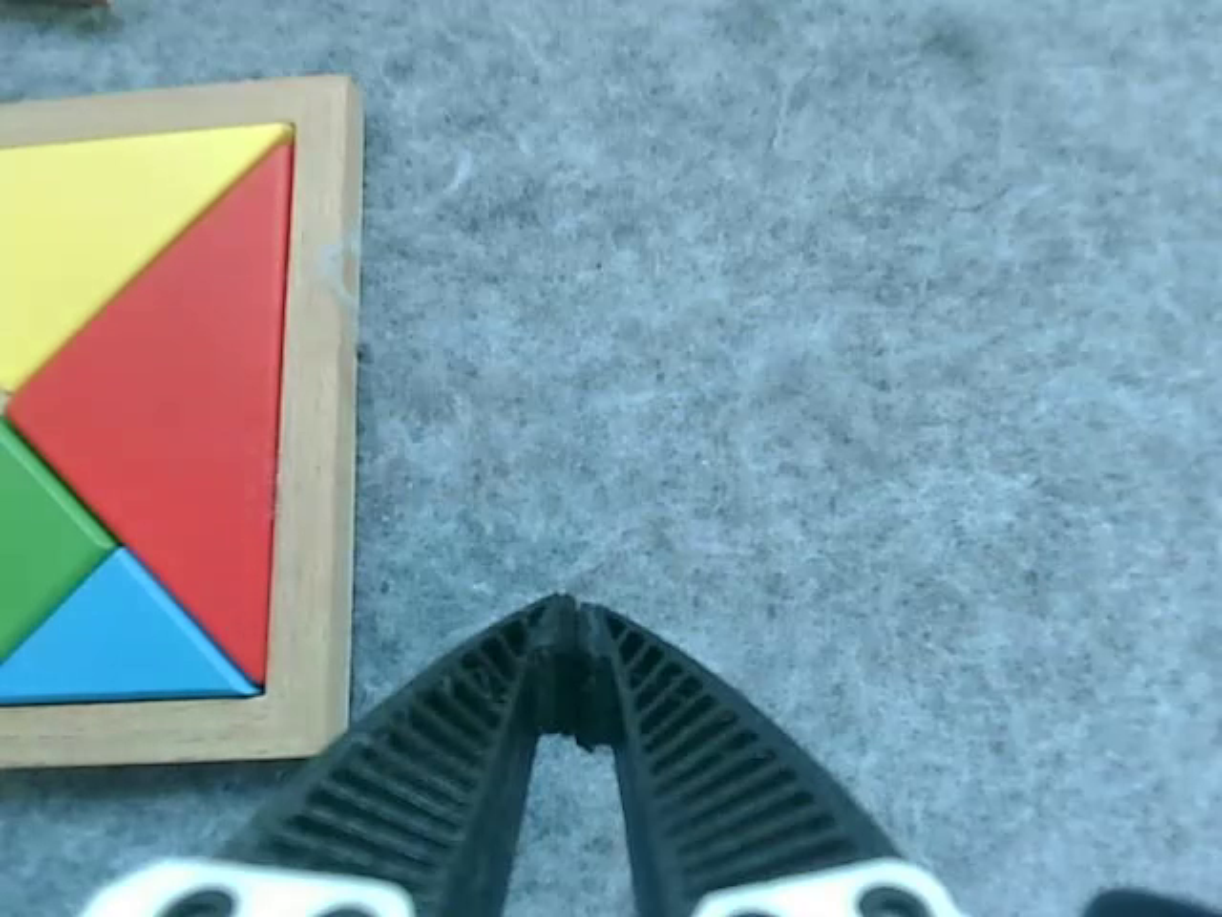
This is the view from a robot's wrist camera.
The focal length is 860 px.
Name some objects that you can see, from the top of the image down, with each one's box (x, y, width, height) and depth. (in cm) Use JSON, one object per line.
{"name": "wooden tangram puzzle tray", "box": [0, 76, 363, 690], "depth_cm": 14.7}
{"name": "yellow triangle block", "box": [0, 124, 292, 268], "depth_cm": 15.0}
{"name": "red triangle block", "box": [8, 145, 284, 539], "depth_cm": 14.1}
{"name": "green block", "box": [0, 420, 115, 245], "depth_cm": 13.7}
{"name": "blue triangle block", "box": [0, 548, 258, 157], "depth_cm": 13.3}

